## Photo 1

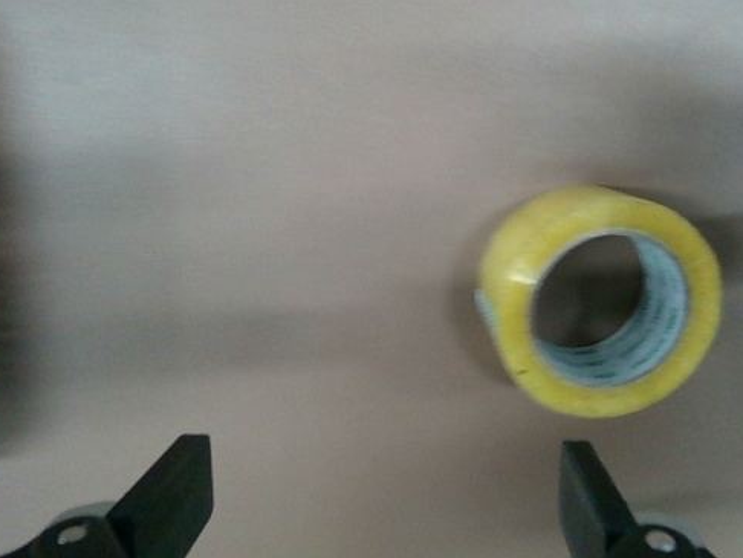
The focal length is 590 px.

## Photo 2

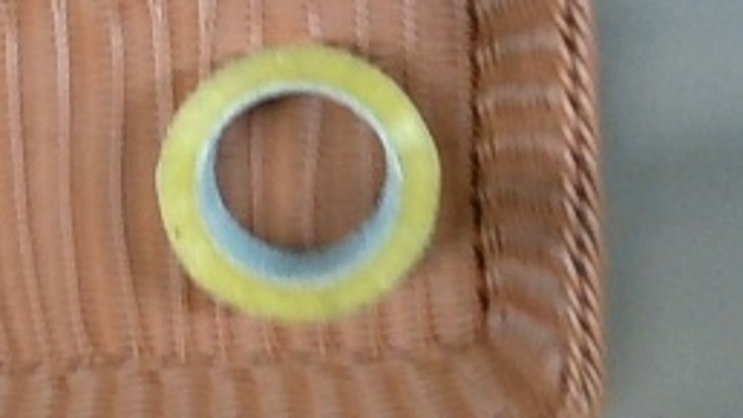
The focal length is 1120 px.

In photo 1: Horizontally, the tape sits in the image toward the right.
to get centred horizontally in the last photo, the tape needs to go right.
